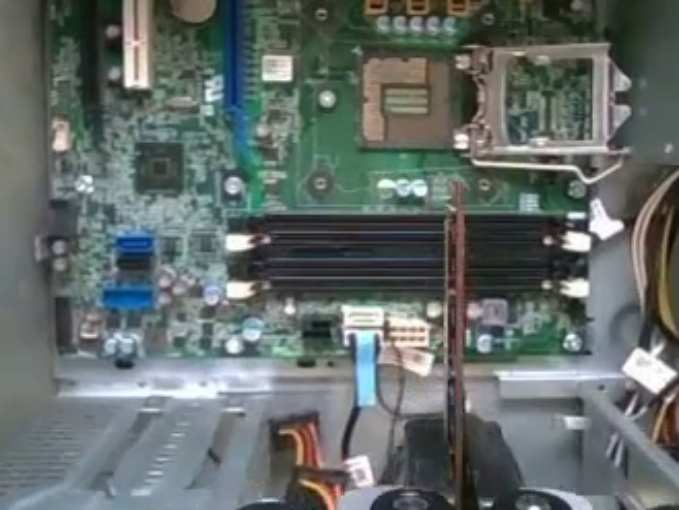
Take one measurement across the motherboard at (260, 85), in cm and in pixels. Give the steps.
Actual size ≈ 24.4 cm
Edge pixels: (51, 85), (612, 87)
Size in the image = √((612 − 51)² + (87 − 85)²) = 561 px
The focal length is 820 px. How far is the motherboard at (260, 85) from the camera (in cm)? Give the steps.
Distance from the camera = focal length × actual size / size in the image = 820 × 24.4 / 561 = 35.7 cm
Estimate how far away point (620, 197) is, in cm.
38.8
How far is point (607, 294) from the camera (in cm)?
39.3
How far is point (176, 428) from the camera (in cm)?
33.5
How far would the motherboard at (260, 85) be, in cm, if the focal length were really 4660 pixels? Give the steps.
Distance from the camera = focal length × actual size / size in the image = 4660 × 24.4 / 561 = 202.7 cm
